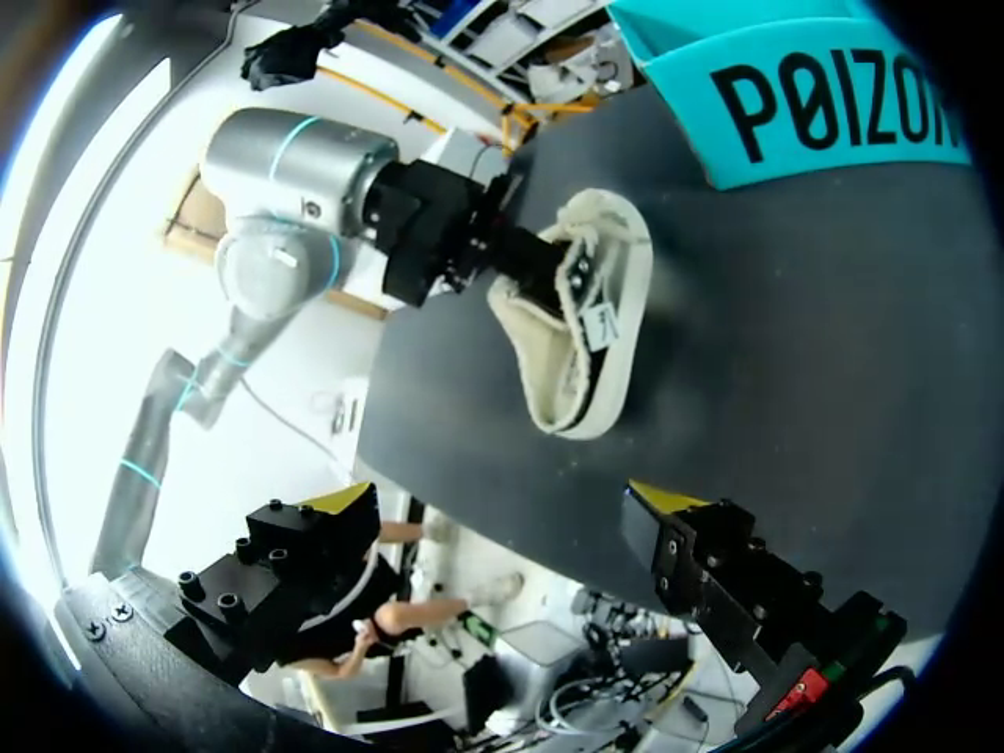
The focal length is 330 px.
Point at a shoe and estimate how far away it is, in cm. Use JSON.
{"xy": [559, 375], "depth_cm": 30.5}
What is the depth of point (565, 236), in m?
0.279
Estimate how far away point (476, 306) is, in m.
0.510
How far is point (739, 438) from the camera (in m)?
0.193
